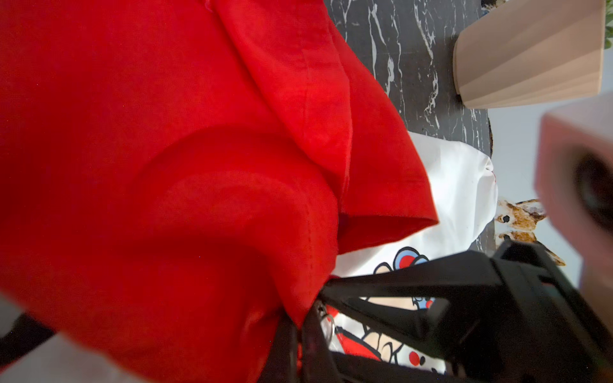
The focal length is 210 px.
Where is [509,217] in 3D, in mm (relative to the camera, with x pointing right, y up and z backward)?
(493, -67, -508)

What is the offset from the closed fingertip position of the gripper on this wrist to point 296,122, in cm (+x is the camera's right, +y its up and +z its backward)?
(-0.2, 7.8, -0.3)

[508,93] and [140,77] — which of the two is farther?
[508,93]

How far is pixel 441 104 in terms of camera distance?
271 mm

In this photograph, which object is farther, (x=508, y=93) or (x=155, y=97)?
(x=508, y=93)

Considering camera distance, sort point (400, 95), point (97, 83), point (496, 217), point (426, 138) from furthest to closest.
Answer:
point (496, 217) → point (426, 138) → point (400, 95) → point (97, 83)

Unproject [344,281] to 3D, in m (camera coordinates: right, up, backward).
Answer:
(0.022, -0.045, -0.109)

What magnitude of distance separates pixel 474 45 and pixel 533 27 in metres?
0.056

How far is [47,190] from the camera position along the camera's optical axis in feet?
0.219

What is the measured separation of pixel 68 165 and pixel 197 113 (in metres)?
0.043

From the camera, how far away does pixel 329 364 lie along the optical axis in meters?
0.059

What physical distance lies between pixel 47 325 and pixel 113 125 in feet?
0.211

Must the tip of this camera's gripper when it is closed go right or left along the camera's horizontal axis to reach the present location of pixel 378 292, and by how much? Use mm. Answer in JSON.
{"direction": "right", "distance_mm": 36}

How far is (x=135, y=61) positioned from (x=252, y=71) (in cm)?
4.3

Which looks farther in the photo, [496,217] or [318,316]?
[496,217]

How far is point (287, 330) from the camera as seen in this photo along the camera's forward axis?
73mm

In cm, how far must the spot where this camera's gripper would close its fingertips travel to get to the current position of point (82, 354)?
8.0

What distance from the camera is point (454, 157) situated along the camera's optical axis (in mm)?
279

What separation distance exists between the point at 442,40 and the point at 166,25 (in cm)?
32.1

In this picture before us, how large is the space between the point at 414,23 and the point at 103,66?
0.268 m

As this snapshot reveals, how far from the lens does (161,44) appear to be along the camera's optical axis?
8.2 cm

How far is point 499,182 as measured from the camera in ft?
1.625

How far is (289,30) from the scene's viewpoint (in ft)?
0.321

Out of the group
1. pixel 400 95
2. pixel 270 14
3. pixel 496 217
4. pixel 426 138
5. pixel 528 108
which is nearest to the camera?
pixel 270 14

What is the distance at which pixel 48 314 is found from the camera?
0.068 meters

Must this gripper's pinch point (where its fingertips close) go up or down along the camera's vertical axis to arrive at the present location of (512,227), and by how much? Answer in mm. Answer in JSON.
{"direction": "down", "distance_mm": 38}

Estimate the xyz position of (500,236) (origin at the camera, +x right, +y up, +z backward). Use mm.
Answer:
(498, -115, -534)
